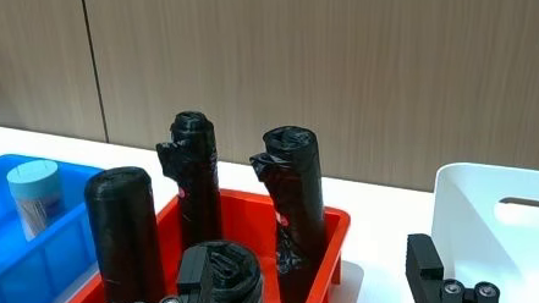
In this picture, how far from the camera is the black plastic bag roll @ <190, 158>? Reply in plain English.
I'd say 0.428 m.
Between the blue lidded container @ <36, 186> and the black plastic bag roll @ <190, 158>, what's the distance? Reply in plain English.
0.184 m
